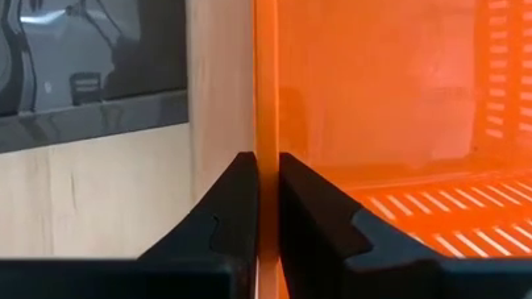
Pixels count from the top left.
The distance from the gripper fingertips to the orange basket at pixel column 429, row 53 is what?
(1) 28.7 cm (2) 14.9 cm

(2)

